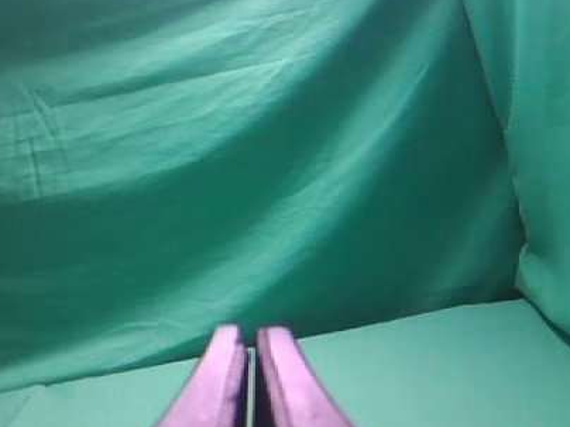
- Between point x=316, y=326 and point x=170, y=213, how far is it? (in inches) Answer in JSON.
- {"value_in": 7.3}
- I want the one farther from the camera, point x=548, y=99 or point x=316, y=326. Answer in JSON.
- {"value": "point x=316, y=326"}
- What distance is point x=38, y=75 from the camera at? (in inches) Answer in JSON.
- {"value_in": 27.2}
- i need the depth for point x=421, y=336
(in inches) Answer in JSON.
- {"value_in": 25.4}
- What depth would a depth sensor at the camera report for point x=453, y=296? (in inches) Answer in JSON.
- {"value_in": 27.4}
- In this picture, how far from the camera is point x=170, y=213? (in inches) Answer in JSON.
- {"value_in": 27.5}
